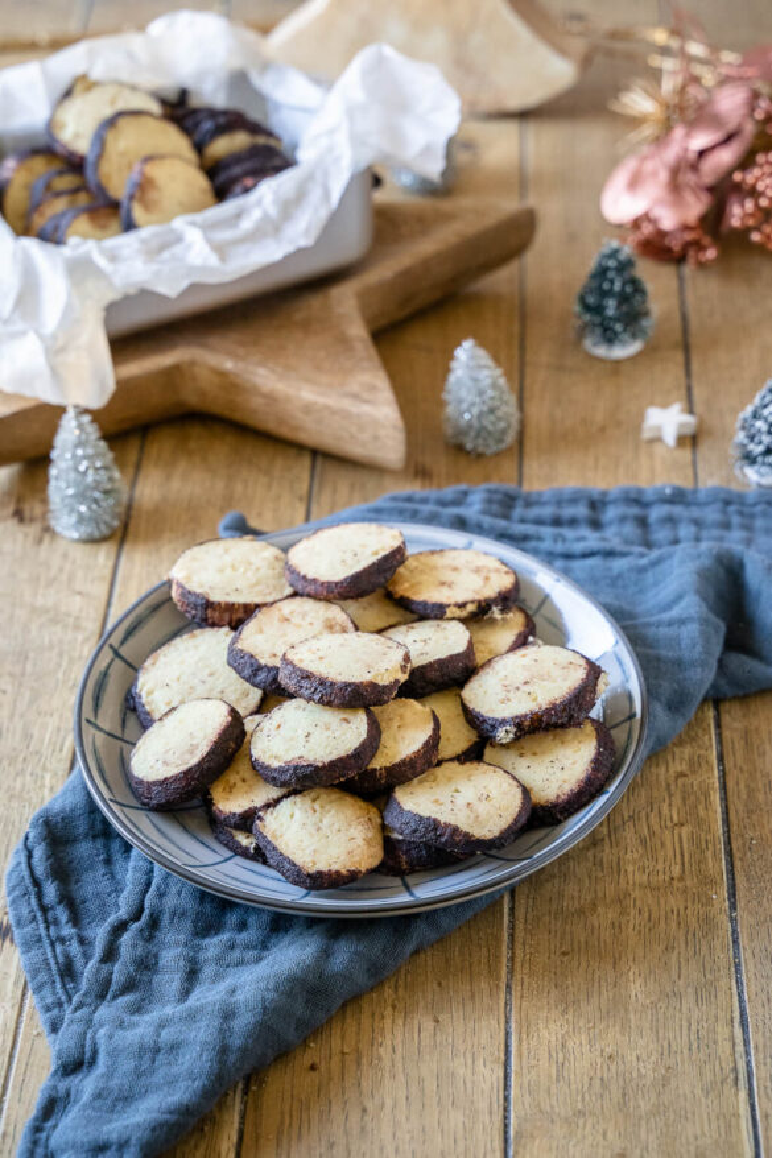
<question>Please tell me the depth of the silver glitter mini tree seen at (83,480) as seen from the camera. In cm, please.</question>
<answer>81.7</answer>
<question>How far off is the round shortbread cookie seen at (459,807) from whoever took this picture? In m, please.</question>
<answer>0.627</answer>
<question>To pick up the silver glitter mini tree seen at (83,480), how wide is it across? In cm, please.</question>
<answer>3.1</answer>
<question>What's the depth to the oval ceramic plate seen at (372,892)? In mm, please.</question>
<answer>628</answer>
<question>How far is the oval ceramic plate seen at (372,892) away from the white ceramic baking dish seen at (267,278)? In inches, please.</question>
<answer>14.3</answer>
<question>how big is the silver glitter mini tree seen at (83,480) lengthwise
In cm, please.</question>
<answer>5.9</answer>
